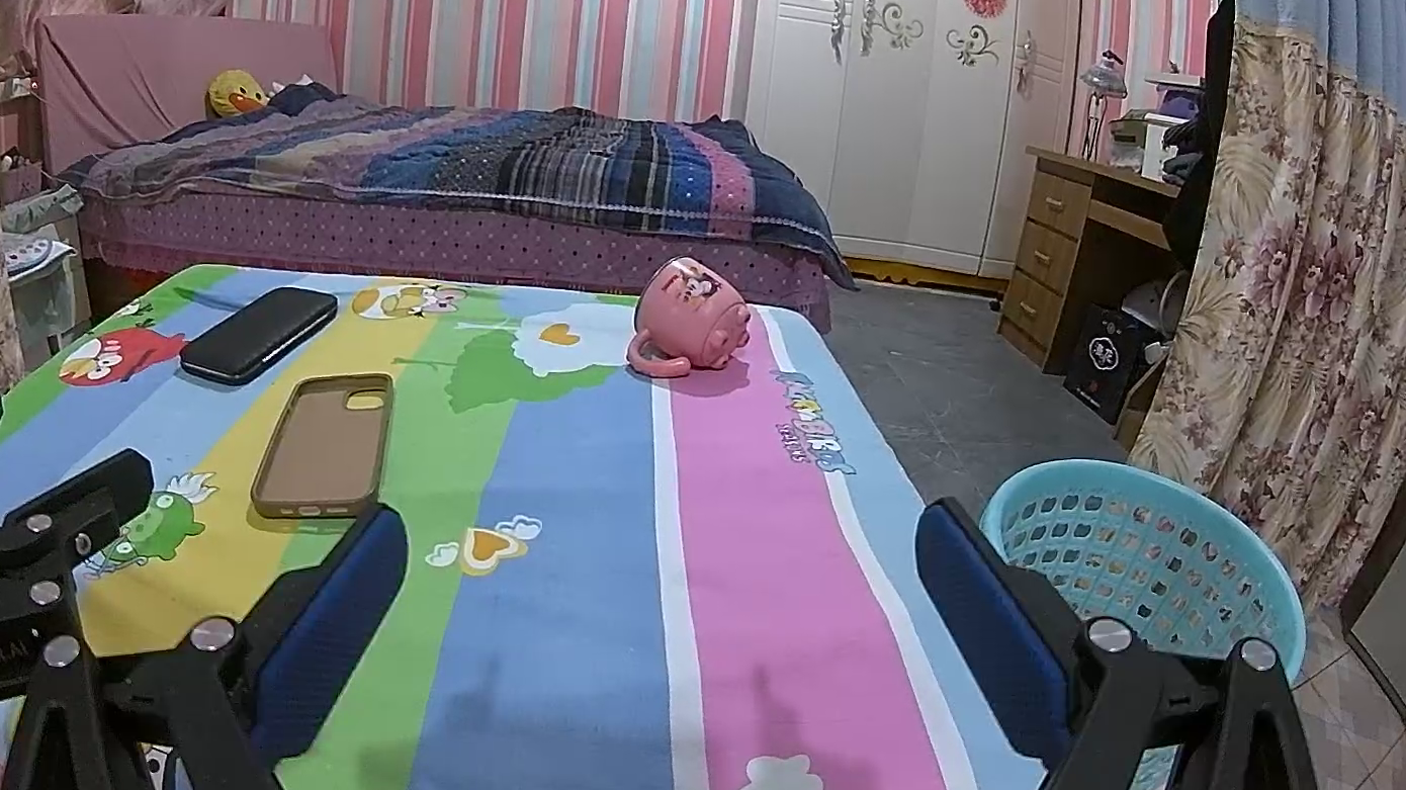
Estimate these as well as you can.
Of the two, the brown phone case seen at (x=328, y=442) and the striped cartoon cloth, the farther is the brown phone case.
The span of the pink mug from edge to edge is 91 mm.
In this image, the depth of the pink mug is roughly 480 mm.
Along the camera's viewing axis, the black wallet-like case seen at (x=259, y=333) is 441 mm out.
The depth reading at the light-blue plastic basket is 340 mm.
